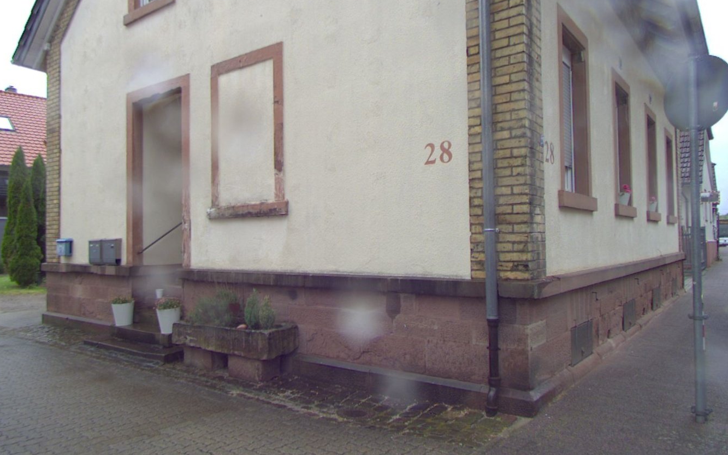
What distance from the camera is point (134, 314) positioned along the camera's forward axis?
8.19 metres

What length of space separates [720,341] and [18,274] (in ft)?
56.9

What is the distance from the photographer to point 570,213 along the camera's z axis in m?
6.11

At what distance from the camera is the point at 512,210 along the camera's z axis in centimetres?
497

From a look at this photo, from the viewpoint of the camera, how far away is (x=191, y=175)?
753 centimetres

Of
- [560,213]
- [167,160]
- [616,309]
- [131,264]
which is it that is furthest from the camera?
[167,160]

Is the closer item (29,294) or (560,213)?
(560,213)

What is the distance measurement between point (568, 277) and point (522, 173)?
4.20 feet

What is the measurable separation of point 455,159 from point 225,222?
3295 mm

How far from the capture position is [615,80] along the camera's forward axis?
26.6 ft

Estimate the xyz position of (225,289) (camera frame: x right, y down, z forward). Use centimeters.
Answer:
(-178, 76, 678)

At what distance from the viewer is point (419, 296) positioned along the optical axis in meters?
5.48

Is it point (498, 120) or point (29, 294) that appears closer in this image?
point (498, 120)

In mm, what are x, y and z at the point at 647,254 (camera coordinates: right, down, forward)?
(4825, 445, 10058)

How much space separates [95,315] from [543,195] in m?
7.49

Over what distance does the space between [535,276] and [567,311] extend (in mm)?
1047

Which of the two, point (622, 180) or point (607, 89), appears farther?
point (622, 180)

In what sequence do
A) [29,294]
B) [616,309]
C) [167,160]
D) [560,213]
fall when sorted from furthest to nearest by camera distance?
1. [29,294]
2. [167,160]
3. [616,309]
4. [560,213]

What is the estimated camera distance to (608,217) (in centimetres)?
752

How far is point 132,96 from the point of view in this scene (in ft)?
27.4

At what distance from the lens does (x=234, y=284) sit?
692 cm

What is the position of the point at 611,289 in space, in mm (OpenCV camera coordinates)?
(3102, 756, 7373)

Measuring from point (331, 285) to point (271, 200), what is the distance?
136cm
